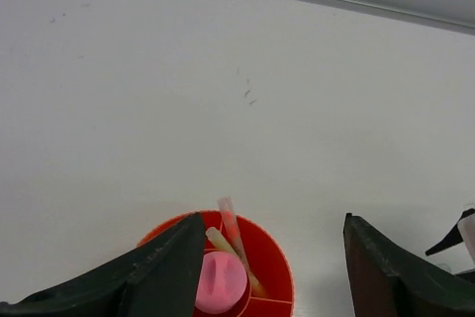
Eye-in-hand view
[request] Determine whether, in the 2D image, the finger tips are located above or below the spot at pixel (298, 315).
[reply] In the 2D image, the finger tips are above the spot at pixel (298, 315).
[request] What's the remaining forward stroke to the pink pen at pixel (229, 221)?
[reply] It's 114 mm.
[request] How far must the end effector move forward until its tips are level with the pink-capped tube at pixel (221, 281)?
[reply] Estimated 36 mm.
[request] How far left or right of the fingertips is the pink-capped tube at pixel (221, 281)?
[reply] That's 42 mm to the left.
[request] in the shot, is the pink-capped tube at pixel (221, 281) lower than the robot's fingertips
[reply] Yes.
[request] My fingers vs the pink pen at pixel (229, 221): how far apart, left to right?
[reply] About 49 mm to the left, I think.
